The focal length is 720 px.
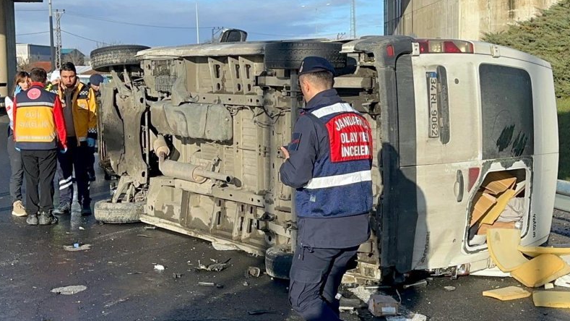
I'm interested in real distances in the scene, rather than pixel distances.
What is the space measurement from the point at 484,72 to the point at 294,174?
2.30m

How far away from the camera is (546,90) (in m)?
5.88

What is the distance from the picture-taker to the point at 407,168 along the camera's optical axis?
506 cm

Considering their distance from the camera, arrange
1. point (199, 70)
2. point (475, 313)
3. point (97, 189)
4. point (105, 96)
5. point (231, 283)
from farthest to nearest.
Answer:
1. point (97, 189)
2. point (105, 96)
3. point (199, 70)
4. point (231, 283)
5. point (475, 313)

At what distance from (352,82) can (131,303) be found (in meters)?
2.28

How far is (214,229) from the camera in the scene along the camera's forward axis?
6.97 metres

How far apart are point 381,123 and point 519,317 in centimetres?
163

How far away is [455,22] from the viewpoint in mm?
24559

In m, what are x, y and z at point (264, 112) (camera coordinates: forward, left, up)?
(6.09, 0.17, 0.41)

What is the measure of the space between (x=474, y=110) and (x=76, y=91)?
18.1ft

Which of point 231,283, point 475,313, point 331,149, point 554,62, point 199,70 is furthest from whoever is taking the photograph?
point 554,62

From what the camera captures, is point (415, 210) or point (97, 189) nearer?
point (415, 210)

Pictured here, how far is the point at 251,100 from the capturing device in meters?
6.21

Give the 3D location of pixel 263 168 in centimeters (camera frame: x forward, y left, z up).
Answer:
(624, 18, -7)

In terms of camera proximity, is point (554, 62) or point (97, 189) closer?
point (97, 189)

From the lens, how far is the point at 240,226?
6.65 metres

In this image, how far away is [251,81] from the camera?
6.30 m

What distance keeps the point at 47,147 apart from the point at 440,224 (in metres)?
4.96

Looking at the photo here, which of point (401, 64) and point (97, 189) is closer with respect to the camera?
point (401, 64)

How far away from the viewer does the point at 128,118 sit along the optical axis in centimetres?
825

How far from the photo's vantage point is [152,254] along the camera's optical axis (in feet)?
22.6

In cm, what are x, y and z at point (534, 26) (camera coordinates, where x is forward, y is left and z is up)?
(2246, -799, 430)

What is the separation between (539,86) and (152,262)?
371 centimetres
